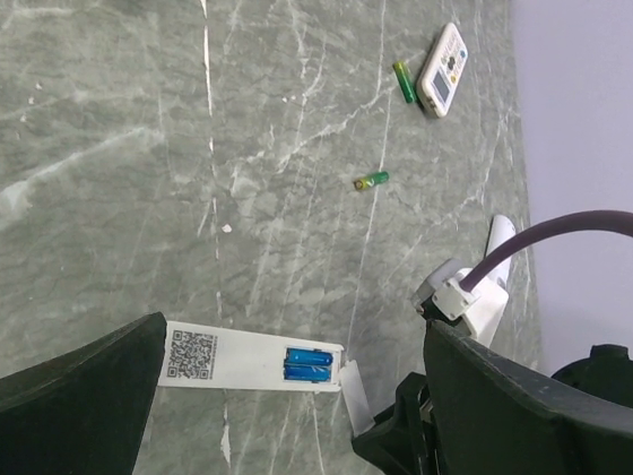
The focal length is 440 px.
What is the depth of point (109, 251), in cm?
24.0
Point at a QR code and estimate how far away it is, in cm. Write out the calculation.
Position in the image: (192, 352)
Edge pixels: (189, 378), (195, 332)
Apparent size = sqrt((195 - 189)**2 + (378 - 332)**2) = 46 px
Actual size ~ 2.5 cm
Distance from the camera = focal length * actual size / apparent size = 440 * 2.5 / 46 = 23.9 cm
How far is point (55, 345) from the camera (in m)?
0.22
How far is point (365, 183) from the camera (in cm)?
39.7
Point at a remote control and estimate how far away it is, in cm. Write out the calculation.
Position in the image: (248, 360)
Edge pixels: (249, 390), (252, 332)
Apparent size = sqrt((252 - 249)**2 + (390 - 332)**2) = 58 px
Actual size ~ 3.5 cm
Distance from the camera = focal length * actual size / apparent size = 440 * 3.5 / 58 = 26.6 cm
